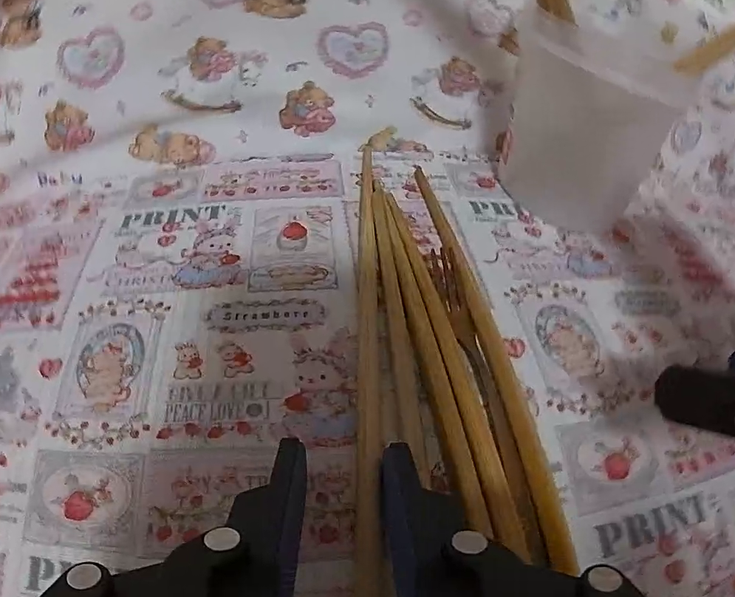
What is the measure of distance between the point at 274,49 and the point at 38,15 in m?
0.12

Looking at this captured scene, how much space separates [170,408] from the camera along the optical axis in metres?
0.13

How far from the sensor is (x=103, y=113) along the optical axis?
0.639 feet

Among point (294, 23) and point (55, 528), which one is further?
point (294, 23)

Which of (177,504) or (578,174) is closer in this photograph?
(177,504)

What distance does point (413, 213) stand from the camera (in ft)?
0.71

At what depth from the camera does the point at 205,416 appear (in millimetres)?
133

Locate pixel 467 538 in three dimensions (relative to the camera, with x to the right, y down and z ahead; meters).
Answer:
(0.020, 0.045, 0.076)

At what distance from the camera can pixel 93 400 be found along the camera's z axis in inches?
5.21

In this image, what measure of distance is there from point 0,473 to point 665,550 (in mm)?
225

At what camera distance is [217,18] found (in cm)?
17.8

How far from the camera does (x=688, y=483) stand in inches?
4.92

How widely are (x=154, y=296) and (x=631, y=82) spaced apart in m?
0.21

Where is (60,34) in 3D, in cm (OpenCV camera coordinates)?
(-14.4, -13.4, 15.5)

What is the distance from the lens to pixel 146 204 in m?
0.21

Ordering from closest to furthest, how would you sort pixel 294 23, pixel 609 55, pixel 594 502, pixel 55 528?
pixel 55 528 < pixel 594 502 < pixel 609 55 < pixel 294 23

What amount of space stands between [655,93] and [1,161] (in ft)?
1.08

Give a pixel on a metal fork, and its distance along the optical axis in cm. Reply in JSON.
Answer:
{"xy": [453, 288], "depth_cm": 17.7}
